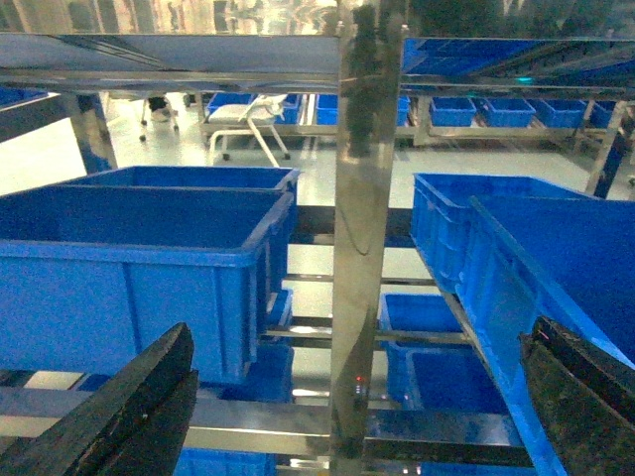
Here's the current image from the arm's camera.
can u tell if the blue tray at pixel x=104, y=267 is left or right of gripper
Left.
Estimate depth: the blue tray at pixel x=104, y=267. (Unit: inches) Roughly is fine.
16 in.
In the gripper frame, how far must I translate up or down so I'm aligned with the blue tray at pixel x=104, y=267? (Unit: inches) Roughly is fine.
Down: 6 in.
